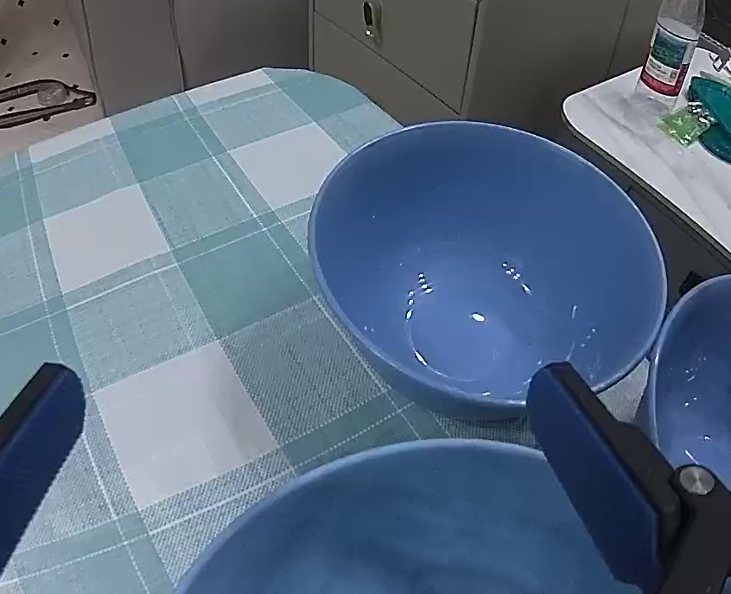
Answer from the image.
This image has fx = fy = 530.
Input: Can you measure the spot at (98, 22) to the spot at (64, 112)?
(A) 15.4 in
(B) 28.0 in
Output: A
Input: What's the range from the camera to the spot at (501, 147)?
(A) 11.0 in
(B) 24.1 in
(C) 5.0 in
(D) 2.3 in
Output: A
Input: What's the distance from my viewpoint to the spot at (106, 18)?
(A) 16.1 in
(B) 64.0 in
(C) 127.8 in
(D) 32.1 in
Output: D
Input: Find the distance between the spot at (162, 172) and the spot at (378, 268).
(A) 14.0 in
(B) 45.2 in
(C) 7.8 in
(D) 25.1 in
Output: C
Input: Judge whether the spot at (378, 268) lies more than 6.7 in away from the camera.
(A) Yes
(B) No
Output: A
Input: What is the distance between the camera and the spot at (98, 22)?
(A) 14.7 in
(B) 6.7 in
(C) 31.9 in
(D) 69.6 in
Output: C
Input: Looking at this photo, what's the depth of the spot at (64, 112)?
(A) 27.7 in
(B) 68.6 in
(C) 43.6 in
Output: C
